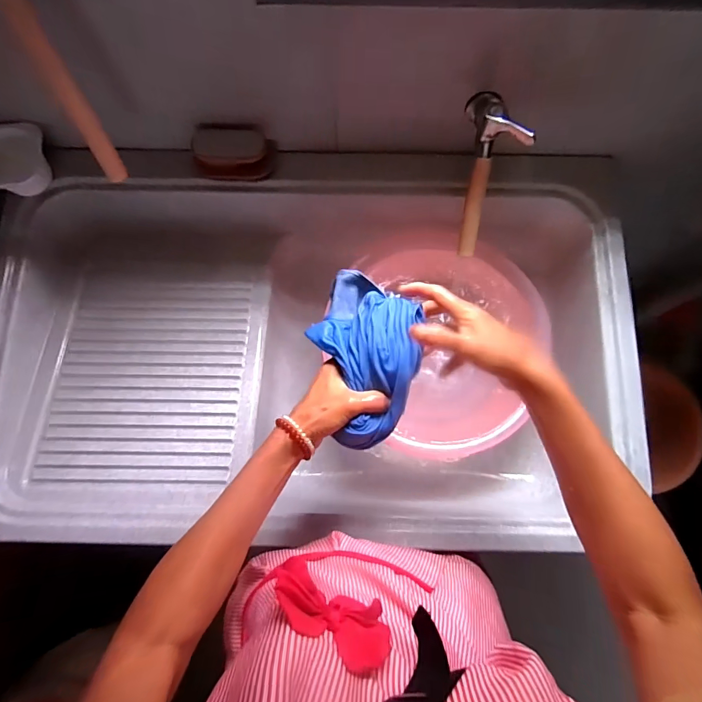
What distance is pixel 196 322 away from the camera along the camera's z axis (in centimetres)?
65.4

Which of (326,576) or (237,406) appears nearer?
(326,576)

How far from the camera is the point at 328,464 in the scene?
711mm

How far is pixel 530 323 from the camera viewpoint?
0.670 meters

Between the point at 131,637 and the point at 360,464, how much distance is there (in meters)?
0.451

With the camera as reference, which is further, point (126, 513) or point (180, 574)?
point (126, 513)

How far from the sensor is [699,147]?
0.856 m

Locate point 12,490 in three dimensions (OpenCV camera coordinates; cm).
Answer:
(-43.9, 18.3, 54.3)

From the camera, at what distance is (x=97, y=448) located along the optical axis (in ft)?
1.864

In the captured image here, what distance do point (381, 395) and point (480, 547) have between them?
0.252 metres

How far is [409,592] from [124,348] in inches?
20.39

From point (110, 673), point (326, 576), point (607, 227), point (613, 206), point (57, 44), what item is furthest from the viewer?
point (613, 206)

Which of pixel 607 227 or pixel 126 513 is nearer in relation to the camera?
pixel 126 513

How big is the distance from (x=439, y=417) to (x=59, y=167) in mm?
667

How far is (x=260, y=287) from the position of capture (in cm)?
67.9

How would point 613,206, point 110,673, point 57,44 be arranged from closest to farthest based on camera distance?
point 110,673
point 57,44
point 613,206

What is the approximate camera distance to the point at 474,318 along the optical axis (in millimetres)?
383

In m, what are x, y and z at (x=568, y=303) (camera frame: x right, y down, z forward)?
(0.356, -0.075, 0.676)

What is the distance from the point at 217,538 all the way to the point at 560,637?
4.177ft

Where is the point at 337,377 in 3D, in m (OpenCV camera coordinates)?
(-0.013, 0.027, 0.417)

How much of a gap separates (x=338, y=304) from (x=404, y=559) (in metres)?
0.279

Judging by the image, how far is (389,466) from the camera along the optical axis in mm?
713

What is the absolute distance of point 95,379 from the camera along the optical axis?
23.92 inches
